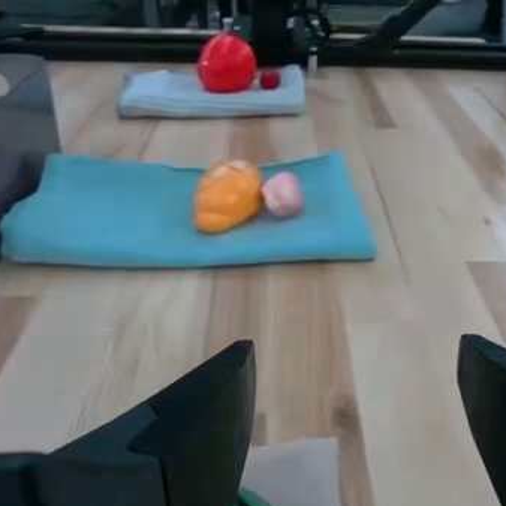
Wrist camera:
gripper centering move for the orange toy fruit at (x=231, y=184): left 0.064 m and up 0.001 m
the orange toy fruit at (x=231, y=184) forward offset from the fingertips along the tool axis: 0.229 m
